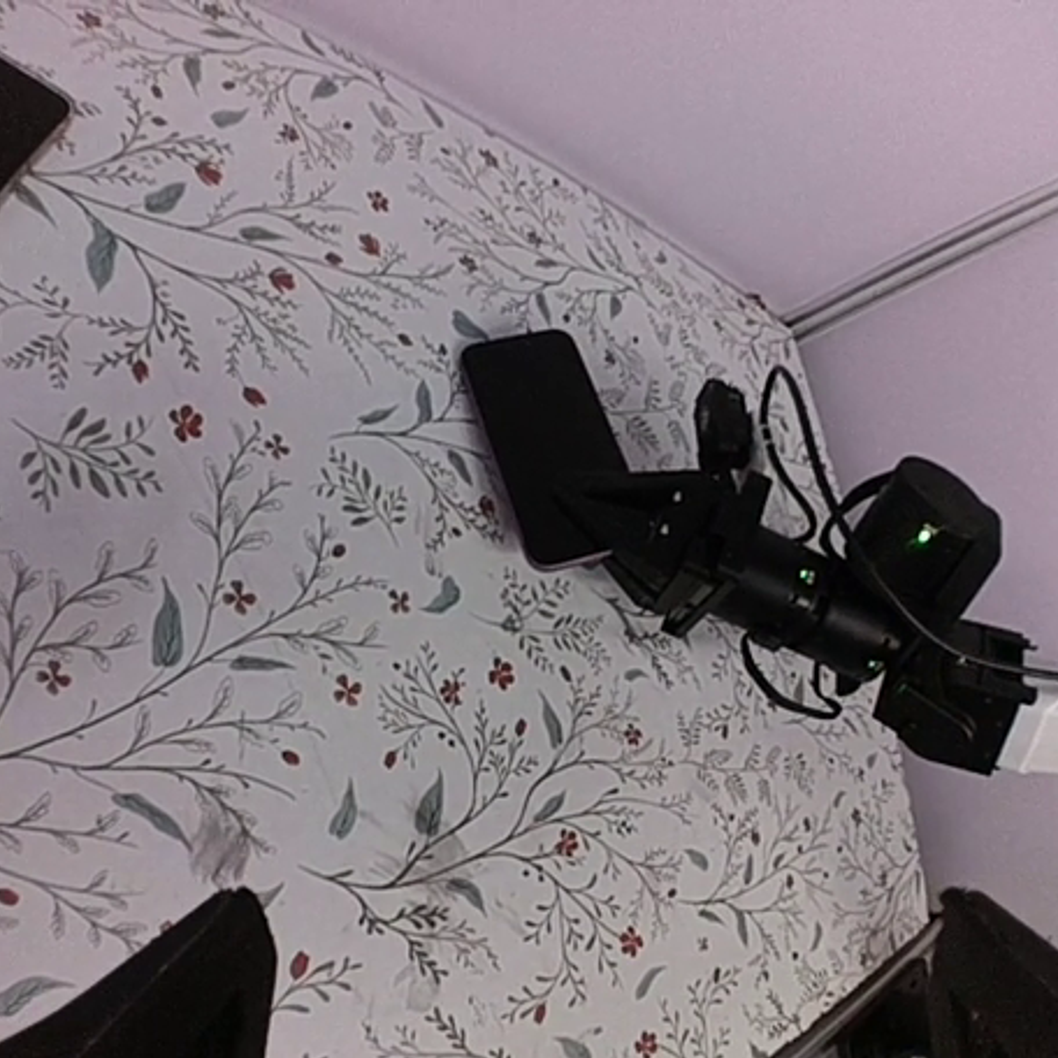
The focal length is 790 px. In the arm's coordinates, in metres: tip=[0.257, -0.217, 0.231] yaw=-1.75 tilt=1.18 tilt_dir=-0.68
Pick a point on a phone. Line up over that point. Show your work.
Phone: pixel (544, 418)
Spot straight below the gripper: (112, 901)
Error right in the picture: about 0.168 m
Error up in the picture: about 0.283 m
Picture right, in the arm's axes = (cos(yaw), sin(yaw)) = (cos(-1.75), sin(-1.75)) = (-0.178, -0.984)
Picture up, in the arm's axes = (-sin(yaw), cos(yaw)) = (0.984, -0.178)
Move = error right * picture right + error up * picture up = 0.168 * (-0.178, -0.984) + 0.283 * (0.984, -0.178) = (0.249, -0.216) m
New position = tip + move = (0.257, -0.217) + (0.249, -0.216) = (0.506, -0.433) m
Distance to move = sqrt(0.249^2 + (-0.216)^2) = 0.330 m
Lined up to begin with (within 0.02 m)? 0.330 >= 0.02, so no
